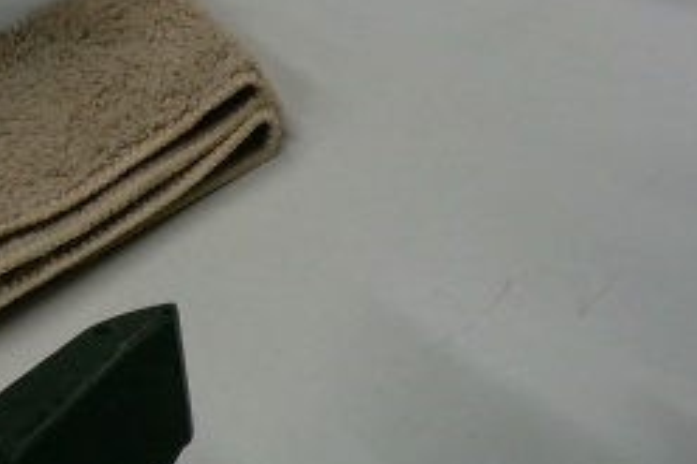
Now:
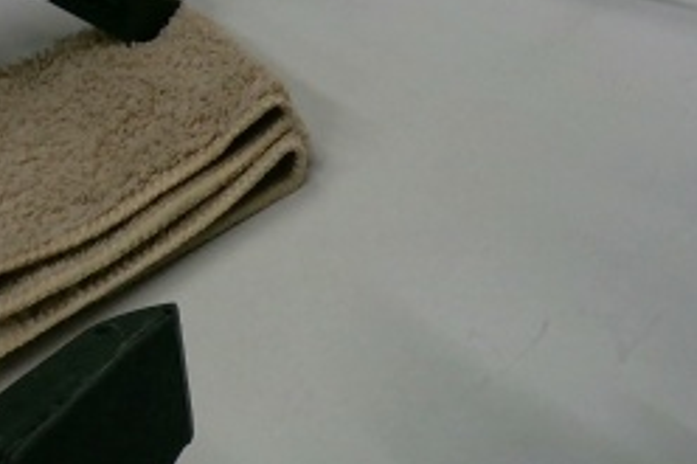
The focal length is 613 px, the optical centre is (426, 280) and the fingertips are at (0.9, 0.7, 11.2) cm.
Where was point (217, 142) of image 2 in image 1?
[187, 116]
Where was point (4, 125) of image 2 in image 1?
out of view
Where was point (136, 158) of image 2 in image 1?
[106, 133]
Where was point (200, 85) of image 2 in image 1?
[174, 60]
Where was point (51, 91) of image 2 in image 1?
[27, 67]
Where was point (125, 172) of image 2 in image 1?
[95, 147]
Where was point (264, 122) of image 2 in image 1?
[236, 99]
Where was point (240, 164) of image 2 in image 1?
[212, 140]
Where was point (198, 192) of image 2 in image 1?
[169, 166]
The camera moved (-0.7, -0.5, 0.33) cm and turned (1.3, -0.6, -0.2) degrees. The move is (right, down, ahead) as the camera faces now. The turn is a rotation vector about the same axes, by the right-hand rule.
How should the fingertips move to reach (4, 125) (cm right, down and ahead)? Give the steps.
Match in image 1: out of view, so can't triangulate
Depth by eye ≈ 20.9 cm
Right of the camera ≈ -14.5 cm
Down from the camera ≈ -5.4 cm
From the fingertips = (right, down, depth) - fingertips = (-14.5, -5.4, 20.9) - (0.9, 0.7, 11.2) = (-15.4, -6.1, 9.7) cm
Would the fingertips close on that exact spot? no
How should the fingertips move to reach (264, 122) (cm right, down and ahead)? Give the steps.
Match in image 1: (236, 99)
Lens distortion: small
Without the rotation = (236, 99) rotated by (-1.3, 0.6, 0.2) degrees = (245, 114)
Parallax in x = 245 - 264 = -19 px
Pixels from centre = 245 - 426 = -181 px
Depth = (focal length · move right - pixels from centre · move ahead) / parallax = (613 · (-0.7) - (-181) · 0.33) / (-19) = (-429.1 - (-59.73)) / (-19) = -369.37 / (-19) = 19.4 cm
Right of the camera = (x - centre x) · depth / focal length = (264 - 426) · 19.4 / 613 = -5.1 cm
Down from the camera = (y - centre y) · depth / focal length = (122 - 280) · 19.4 / 613 = -5.0 cm
From the fingertips = (right, down, depth) - fingertips = (-5.1, -5.0, 19.4) - (0.9, 0.7, 11.2) = (-6.0, -5.7, 8.2) cm
Would the fingertips close on that exact spot? no
